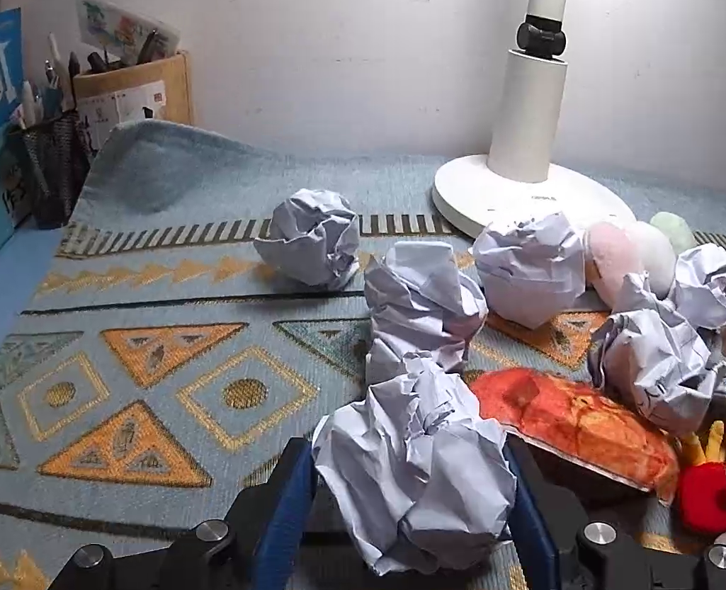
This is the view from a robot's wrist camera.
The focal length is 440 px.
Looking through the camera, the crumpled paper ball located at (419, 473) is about 3.8 in away.
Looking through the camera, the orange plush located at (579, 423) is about 4.8 in away.
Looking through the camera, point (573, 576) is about 2.4 in away.
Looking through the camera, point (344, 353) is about 7.6 in away.
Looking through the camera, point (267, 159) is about 13.8 in away.
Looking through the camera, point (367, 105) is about 13.6 in away.
